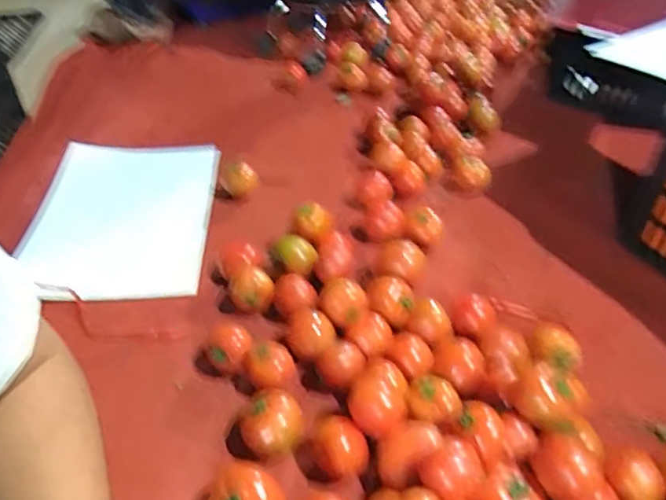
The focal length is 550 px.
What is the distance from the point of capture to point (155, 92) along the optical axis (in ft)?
5.023

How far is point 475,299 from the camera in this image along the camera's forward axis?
776 mm

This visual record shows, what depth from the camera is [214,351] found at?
724 millimetres

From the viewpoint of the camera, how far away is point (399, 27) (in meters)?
1.470

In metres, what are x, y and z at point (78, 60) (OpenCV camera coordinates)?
(-0.737, -0.548, 1.575)

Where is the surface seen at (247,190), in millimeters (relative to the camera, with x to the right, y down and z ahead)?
(-155, -108, 995)

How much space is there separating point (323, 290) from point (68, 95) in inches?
47.28

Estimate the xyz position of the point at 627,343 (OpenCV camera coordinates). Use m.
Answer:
(0.421, 0.135, 0.790)

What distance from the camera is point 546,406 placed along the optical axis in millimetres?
608

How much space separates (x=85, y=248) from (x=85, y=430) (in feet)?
2.988

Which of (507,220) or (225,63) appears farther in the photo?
(225,63)

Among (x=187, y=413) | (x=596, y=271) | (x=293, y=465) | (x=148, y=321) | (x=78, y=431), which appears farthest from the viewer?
(x=596, y=271)

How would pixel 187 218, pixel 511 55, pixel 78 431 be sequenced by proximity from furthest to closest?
pixel 511 55 → pixel 187 218 → pixel 78 431

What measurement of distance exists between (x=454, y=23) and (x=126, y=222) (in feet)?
3.281

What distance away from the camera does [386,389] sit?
0.627 metres

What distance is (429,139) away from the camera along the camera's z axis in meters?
1.100

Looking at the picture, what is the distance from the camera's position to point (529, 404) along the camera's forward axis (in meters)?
0.617

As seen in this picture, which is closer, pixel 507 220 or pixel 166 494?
pixel 166 494

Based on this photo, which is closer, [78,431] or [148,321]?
[78,431]

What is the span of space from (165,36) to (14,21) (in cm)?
50.3

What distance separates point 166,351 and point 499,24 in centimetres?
122.6

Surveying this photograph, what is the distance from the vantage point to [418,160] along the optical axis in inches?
40.99

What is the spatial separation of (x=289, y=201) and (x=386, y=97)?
17.05 inches
